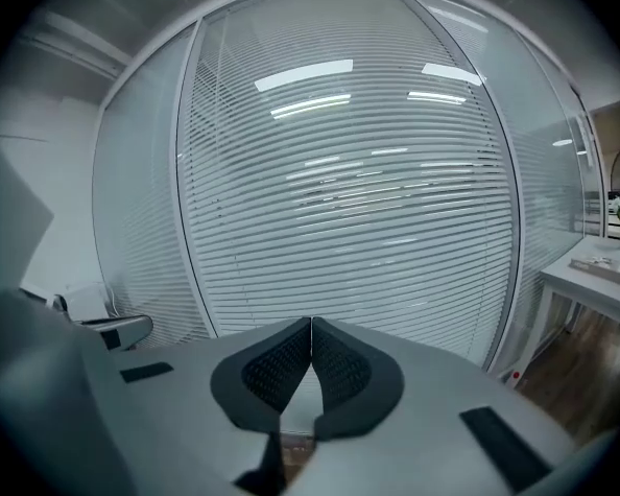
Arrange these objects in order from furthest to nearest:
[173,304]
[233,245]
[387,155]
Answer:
[173,304]
[233,245]
[387,155]

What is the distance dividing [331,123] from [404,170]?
18.6 cm

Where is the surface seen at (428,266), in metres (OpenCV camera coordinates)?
(0.270, 0.044, 0.308)

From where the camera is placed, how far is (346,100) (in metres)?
0.268

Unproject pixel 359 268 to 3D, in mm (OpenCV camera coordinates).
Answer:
(107, 45, 329)

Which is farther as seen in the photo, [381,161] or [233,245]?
[233,245]

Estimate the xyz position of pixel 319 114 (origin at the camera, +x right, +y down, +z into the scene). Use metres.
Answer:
(0.020, -0.292, 0.282)

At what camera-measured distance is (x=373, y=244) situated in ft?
1.040

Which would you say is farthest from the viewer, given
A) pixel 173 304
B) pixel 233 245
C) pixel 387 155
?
pixel 173 304

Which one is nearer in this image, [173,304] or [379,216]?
[379,216]

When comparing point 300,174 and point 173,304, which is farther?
point 173,304

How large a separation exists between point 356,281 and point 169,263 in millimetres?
548

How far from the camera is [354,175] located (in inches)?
11.74

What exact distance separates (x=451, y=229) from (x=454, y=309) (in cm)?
21.9

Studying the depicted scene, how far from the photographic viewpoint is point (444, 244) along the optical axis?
11.61 inches

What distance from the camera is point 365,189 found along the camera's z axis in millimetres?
300

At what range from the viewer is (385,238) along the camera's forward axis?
1.021 feet

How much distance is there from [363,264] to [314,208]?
15.9cm

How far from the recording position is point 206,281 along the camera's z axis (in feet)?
1.270

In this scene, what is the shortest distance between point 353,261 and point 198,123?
1.808 feet

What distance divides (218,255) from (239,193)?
0.162 m

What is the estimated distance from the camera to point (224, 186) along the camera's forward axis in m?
0.337

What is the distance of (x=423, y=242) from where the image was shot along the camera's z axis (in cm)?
30.1
